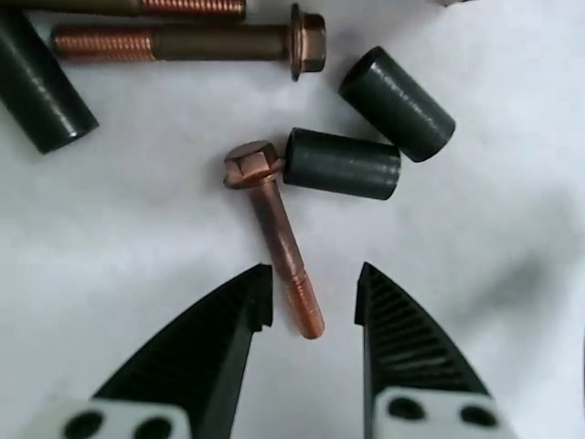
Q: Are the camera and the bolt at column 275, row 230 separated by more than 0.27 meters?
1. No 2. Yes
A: 1.
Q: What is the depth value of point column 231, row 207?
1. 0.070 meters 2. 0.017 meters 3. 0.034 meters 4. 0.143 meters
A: 4.
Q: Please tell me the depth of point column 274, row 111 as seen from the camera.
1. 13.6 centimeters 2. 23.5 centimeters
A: 1.
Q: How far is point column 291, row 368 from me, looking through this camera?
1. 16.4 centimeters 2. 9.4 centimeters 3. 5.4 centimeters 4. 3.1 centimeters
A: 1.
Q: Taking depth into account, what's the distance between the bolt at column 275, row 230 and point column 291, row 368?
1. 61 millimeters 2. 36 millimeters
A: 1.
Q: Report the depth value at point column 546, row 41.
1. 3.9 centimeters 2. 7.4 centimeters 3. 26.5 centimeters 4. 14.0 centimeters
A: 4.
